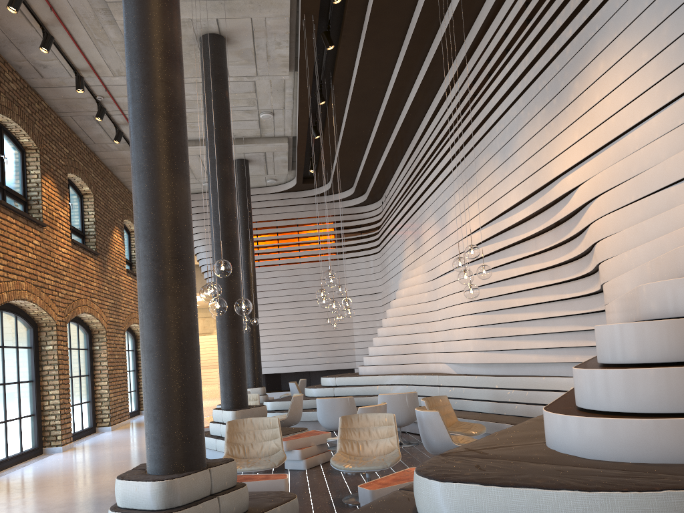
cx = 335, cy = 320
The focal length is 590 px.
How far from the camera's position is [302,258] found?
1648 cm

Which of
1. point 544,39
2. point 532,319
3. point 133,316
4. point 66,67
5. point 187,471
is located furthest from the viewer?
point 133,316

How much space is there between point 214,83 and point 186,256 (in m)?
5.39

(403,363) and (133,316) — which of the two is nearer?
(403,363)

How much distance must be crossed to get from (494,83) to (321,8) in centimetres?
280

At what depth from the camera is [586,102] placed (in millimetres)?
4887

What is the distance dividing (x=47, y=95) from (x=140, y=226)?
26.5 ft

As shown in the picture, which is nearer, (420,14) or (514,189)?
(514,189)

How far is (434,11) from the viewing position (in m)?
7.42

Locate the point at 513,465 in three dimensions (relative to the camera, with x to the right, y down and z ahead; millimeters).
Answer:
(685, 560, 2263)

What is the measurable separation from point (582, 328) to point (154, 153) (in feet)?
16.0

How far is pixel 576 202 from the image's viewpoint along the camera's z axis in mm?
5279

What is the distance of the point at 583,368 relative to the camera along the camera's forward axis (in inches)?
102

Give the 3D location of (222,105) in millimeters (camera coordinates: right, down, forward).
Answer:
(-1594, -3021, 8302)

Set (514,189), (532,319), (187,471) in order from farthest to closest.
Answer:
(532,319), (514,189), (187,471)

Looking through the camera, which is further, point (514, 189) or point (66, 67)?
point (66, 67)

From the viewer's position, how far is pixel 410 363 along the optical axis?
35.0 feet

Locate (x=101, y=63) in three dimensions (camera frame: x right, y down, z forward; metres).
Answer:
(-3.66, -4.01, 9.22)

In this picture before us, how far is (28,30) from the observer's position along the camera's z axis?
26.9 feet

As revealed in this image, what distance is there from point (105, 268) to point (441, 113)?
817 centimetres

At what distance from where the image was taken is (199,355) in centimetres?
388

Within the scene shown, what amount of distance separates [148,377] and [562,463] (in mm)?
2524

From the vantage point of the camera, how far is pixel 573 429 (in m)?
2.38
